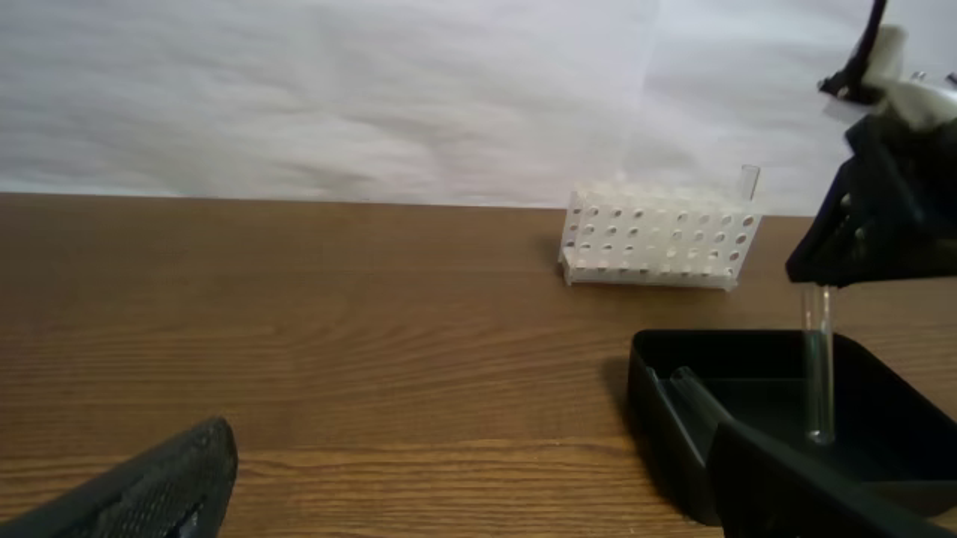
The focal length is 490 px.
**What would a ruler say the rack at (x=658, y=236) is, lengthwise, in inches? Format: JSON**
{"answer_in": 7}

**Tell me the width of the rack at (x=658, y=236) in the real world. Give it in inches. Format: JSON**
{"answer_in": 4}

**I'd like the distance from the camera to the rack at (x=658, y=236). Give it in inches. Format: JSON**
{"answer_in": 19}

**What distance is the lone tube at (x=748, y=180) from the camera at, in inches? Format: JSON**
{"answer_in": 26}

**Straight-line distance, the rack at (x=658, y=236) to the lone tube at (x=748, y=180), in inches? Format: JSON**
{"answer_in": 11}

